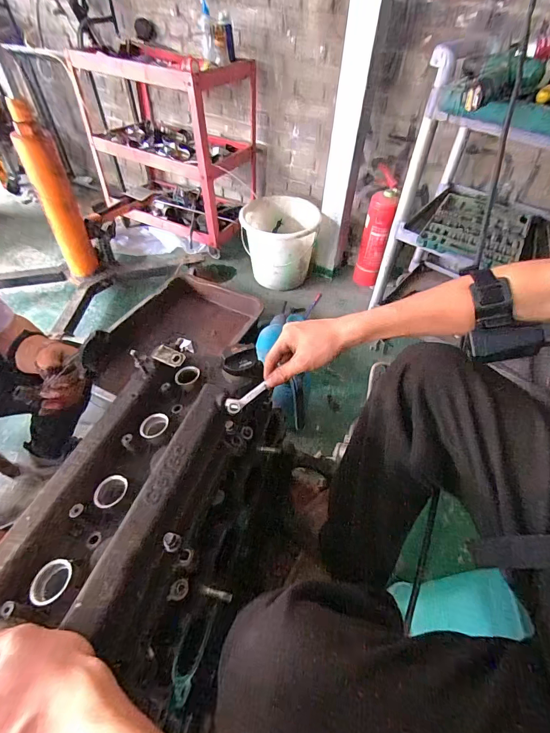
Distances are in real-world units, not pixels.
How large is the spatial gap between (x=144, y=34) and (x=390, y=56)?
3.507 ft

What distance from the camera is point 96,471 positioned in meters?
0.409

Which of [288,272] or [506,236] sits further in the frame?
[288,272]

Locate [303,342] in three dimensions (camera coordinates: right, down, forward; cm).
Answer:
(3.5, -3.1, 41.8)

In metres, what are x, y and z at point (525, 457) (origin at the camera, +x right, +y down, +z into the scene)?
(0.292, 0.104, 0.401)

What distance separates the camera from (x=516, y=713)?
0.284 metres

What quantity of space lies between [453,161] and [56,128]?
7.193ft

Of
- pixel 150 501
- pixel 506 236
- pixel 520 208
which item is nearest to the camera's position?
pixel 150 501

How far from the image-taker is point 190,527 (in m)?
0.401

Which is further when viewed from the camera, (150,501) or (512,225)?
(512,225)

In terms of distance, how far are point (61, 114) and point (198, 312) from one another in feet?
5.403

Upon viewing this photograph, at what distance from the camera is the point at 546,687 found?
0.291 m

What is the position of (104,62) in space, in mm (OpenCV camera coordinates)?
(-635, -1137, 1247)

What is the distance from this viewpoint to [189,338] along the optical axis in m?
1.337

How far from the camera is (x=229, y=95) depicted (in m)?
1.503

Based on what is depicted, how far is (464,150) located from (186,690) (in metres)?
1.588

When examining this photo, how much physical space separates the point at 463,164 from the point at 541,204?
31.2 centimetres

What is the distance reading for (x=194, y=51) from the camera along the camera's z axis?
1.427 m

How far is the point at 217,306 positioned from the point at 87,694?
51.31 inches

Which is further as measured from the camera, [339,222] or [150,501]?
[339,222]

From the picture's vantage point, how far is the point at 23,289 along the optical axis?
1.475m

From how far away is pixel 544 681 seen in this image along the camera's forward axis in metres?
0.295

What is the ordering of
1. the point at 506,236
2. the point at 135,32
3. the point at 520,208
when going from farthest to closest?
the point at 135,32, the point at 520,208, the point at 506,236
